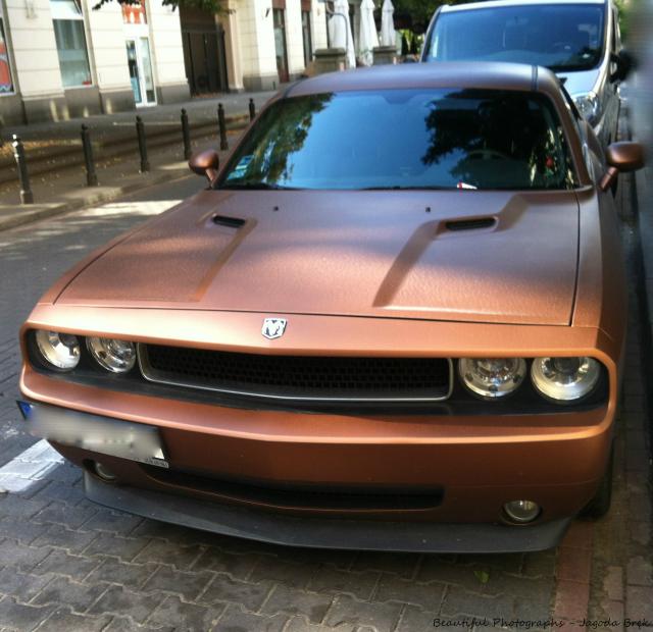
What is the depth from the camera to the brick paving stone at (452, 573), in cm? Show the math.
Edge pixels: (418, 566), (491, 572)
Real size across the line of sight ≈ 25.2 cm
Size in pixels = sqrt((491 - 418)^2 + (572 - 566)^2) = 73 px
Focal length ≈ 830 px
Depth = focal length * real size / size in pixels = 830 * 25.2 / 73 = 286.5 cm
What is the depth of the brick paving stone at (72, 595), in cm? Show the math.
Edge pixels: (35, 590), (104, 604)
Real size across the line of sight ≈ 24.3 cm
Size in pixels = sqrt((104 - 35)^2 + (604 - 590)^2) = 70 px
Depth = focal length * real size / size in pixels = 830 * 24.3 / 70 = 288.1 cm
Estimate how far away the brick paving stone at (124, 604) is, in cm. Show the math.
Edge pixels: (93, 601), (162, 601)
Real size across the line of sight ≈ 23.2 cm
Size in pixels = 162 - 93 = 69 px
Depth = focal length * real size / size in pixels = 830 * 23.2 / 69 = 279.1 cm
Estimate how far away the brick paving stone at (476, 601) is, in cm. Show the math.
Edge pixels: (441, 605), (511, 606)
Real size across the line of sight ≈ 23.0 cm
Size in pixels = sqrt((511 - 441)^2 + (606 - 605)^2) = 70 px
Depth = focal length * real size / size in pixels = 830 * 23.0 / 70 = 272.7 cm
